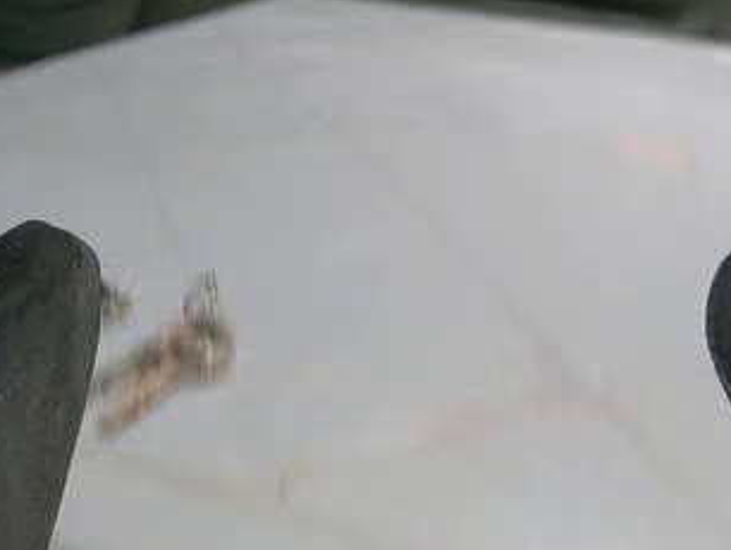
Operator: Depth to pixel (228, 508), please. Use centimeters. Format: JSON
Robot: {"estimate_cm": 23.9}
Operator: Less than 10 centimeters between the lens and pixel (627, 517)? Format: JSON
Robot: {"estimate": false}
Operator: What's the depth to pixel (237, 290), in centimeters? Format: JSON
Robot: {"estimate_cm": 34.4}
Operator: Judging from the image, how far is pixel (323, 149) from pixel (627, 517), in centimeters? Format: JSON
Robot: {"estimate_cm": 29.5}
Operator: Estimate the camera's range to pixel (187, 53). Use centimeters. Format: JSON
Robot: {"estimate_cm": 69.0}
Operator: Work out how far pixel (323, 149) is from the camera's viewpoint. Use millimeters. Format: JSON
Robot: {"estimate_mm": 503}
